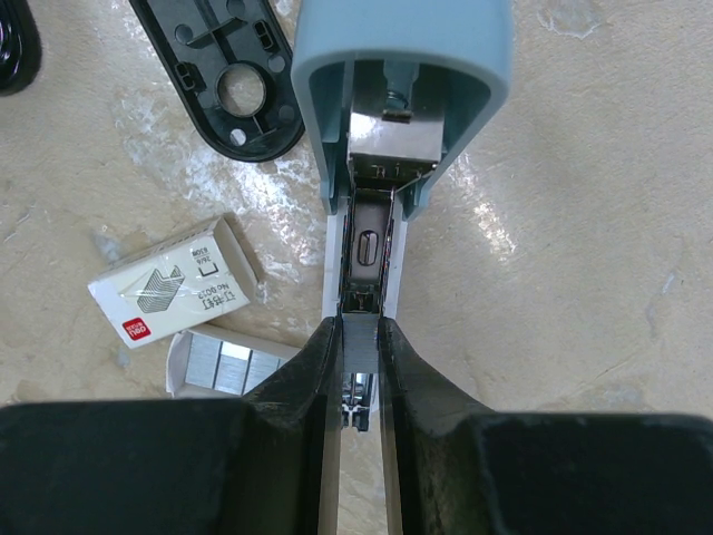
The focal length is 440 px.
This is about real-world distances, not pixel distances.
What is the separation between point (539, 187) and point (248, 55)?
0.379 ft

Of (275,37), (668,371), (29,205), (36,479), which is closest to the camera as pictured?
(36,479)

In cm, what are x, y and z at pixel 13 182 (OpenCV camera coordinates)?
(-13.3, -3.5, 16.4)

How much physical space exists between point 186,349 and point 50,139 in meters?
0.093

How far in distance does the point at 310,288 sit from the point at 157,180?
0.071 meters

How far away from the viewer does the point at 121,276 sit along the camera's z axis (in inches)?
6.29

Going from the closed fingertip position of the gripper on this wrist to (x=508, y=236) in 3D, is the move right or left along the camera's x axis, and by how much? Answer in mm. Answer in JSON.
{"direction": "right", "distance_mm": 58}

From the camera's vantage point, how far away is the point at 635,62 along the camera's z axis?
15.2cm

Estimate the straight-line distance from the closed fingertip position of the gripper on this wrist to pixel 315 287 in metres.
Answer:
0.039

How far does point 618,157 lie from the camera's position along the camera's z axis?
163mm

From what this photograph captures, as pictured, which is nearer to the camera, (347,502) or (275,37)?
(275,37)

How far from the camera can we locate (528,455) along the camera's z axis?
31mm

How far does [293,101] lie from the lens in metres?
0.153

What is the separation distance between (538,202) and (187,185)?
0.134 metres

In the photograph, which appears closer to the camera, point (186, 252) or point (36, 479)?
point (36, 479)

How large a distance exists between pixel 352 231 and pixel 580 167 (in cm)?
9.5

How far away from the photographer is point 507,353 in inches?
7.58

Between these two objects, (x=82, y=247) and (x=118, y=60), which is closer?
(x=118, y=60)

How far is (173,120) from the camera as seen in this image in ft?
0.515

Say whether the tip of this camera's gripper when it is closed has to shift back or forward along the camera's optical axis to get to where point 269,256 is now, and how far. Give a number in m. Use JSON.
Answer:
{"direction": "forward", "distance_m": 0.026}

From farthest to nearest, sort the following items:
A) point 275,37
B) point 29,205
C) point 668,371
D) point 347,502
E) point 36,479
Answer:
1. point 347,502
2. point 668,371
3. point 29,205
4. point 275,37
5. point 36,479

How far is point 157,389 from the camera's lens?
0.648 feet

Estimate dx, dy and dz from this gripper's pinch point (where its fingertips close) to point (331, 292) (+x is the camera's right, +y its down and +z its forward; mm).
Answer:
(-11, -11, 13)

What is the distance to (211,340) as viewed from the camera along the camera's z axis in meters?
0.179

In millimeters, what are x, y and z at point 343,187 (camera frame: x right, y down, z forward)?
(-6, -25, 127)

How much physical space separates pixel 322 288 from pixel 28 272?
120 millimetres

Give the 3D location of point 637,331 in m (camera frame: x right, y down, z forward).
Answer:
(0.119, 0.025, 0.189)
